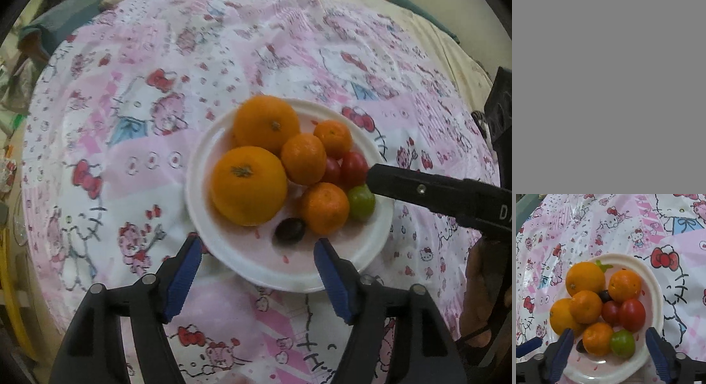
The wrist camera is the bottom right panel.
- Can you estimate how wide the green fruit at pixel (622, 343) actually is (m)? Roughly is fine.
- 0.03 m
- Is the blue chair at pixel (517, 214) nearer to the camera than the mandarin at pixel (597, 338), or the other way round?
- The mandarin
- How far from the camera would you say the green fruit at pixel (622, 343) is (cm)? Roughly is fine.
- 14 cm
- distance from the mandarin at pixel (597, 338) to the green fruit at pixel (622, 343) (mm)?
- 33 mm
